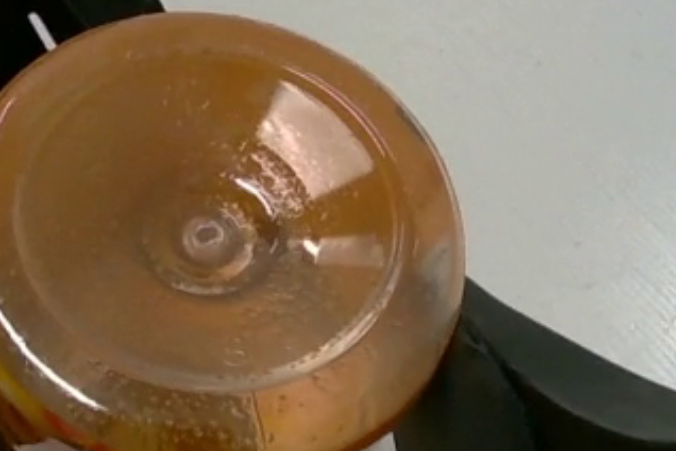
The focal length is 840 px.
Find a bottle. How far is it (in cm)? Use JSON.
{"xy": [205, 228], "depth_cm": 10.4}
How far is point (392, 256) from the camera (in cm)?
10.1
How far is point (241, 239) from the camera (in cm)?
10.3
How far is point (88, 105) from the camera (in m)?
0.11
